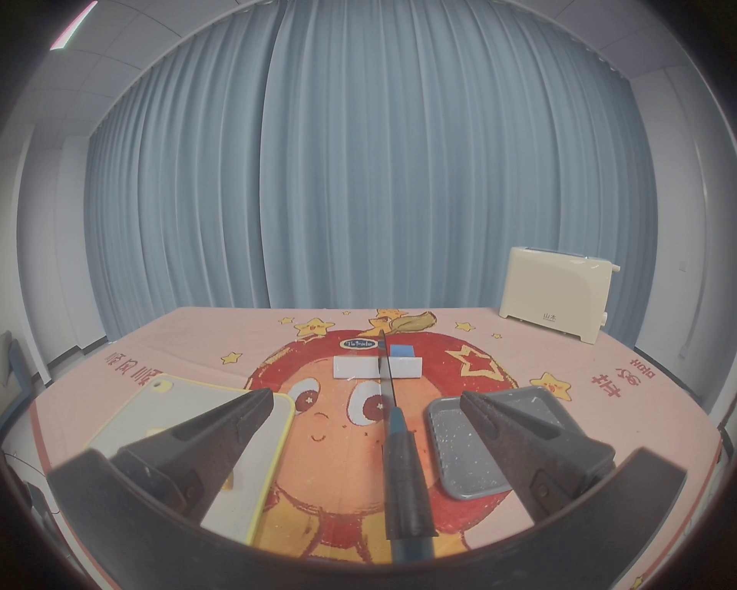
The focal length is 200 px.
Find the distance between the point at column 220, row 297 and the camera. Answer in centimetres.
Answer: Approximately 106.2 cm.
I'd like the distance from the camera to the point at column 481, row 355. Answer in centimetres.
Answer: 28.4 cm, roughly.
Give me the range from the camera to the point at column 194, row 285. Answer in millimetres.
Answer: Close to 1059 mm.
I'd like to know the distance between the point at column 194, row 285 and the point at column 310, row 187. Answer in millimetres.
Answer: Looks like 1002 mm.
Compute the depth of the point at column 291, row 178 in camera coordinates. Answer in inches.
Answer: It's 33.4 in away.
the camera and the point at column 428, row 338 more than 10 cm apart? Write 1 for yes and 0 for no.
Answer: 1
